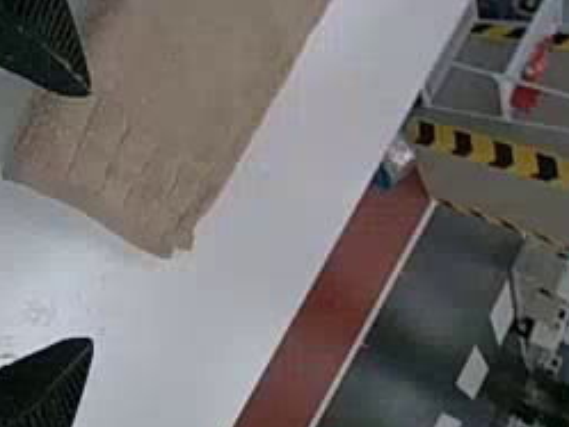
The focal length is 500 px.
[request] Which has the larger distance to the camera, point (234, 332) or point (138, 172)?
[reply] Point (234, 332)
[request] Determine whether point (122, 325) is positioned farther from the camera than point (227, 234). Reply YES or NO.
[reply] NO
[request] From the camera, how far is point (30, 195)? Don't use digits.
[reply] Thirty centimetres
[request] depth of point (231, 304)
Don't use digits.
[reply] Fifty-one centimetres
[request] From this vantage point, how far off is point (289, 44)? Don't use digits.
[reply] Forty-four centimetres
